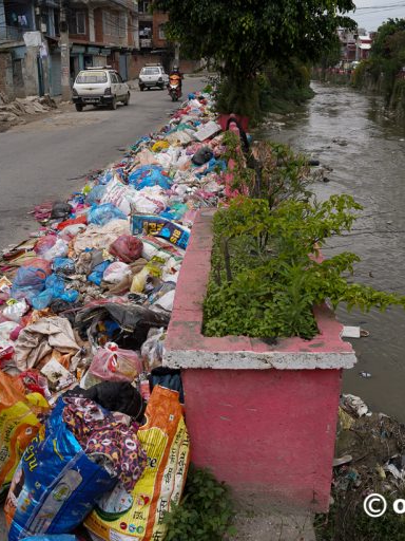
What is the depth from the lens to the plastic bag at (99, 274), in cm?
507.8
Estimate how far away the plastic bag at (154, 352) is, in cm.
354.6
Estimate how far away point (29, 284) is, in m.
4.938
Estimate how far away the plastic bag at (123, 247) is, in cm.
525.0
